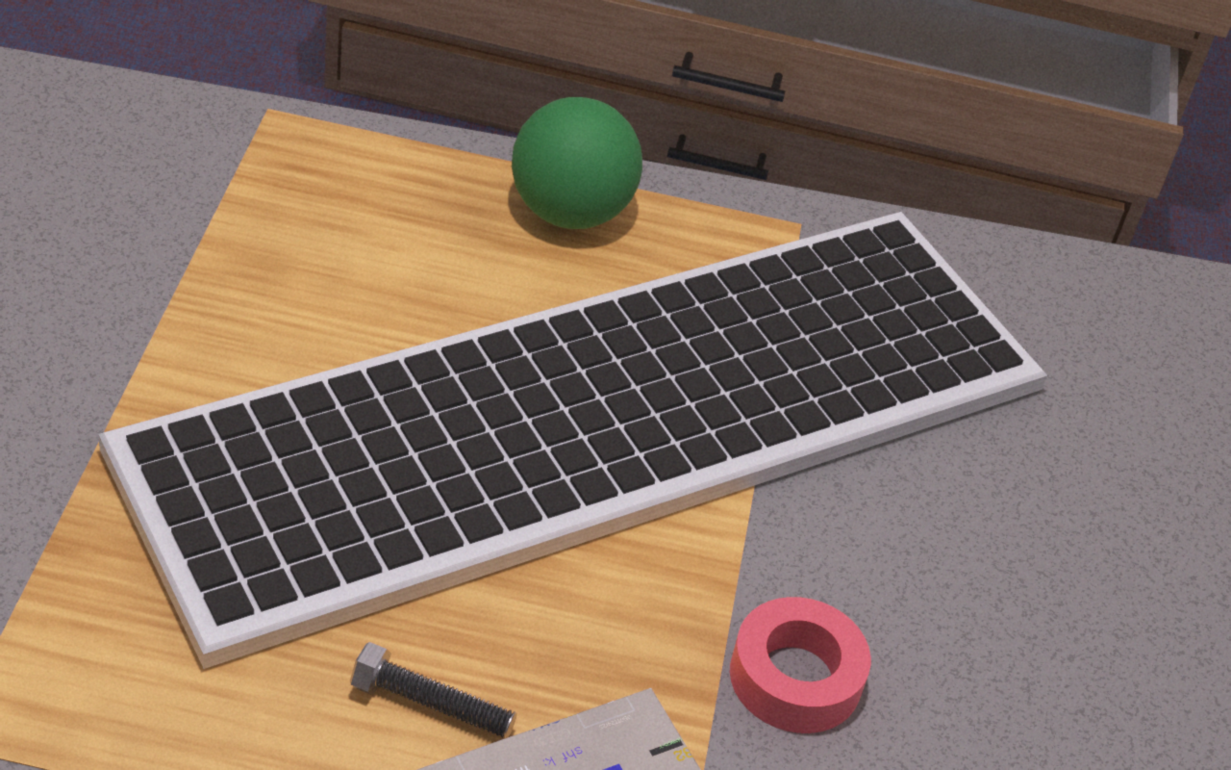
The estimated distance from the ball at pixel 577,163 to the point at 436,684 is 11.7in.
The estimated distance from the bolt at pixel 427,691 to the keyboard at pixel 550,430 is 6.0in.
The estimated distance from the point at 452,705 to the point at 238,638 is 3.6in.
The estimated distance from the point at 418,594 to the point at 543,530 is 2.4in.
